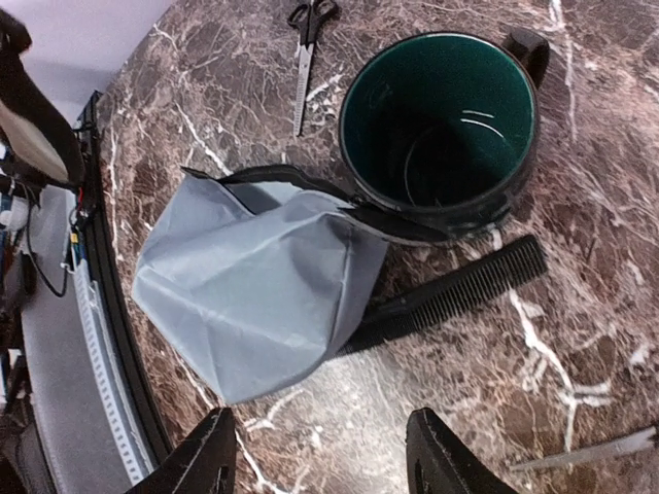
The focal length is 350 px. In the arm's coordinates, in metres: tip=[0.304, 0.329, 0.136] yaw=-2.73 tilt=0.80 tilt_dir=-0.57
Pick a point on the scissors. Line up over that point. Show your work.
Scissors: at (310, 14)
Where the gripper would land: (424, 367)
Offset right in the image ≈ -0.075 m
Offset up in the image ≈ 0.303 m
Image right, in the arm's axes = (cos(yaw), sin(yaw)) = (cos(-2.73), sin(-2.73)) = (-0.916, -0.400)
Image up, in the arm's axes = (-sin(yaw), cos(yaw)) = (0.400, -0.916)
Move = offset right × image right + offset up × image up = -0.075 × (-0.916, -0.400) + 0.303 × (0.400, -0.916) = (0.190, -0.248) m
Target = tip + move = (0.304, 0.329) + (0.190, -0.248) = (0.494, 0.081) m
Length of the move = √(0.190² + (-0.248)²) = 0.312 m
Lined up already (within 0.02 m)? 0.312 ≥ 0.02, so no
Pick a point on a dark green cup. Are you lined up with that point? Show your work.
Dark green cup: at (440, 120)
Where the gripper would land: (424, 367)
Offset right in the image ≈ 0.024 m
Offset up in the image ≈ 0.148 m
Image right, in the arm's axes = (cos(yaw), sin(yaw)) = (cos(-2.73), sin(-2.73)) = (-0.916, -0.400)
Image up, in the arm's axes = (-sin(yaw), cos(yaw)) = (0.400, -0.916)
Move = offset right × image right + offset up × image up = 0.024 × (-0.916, -0.400) + 0.148 × (0.400, -0.916) = (0.037, -0.145) m
Target = tip + move = (0.304, 0.329) + (0.037, -0.145) = (0.341, 0.184) m
Length of the move = √(0.037² + (-0.145)²) = 0.150 m
Lined up (within 0.02 m)? 0.150 ≥ 0.02, so no
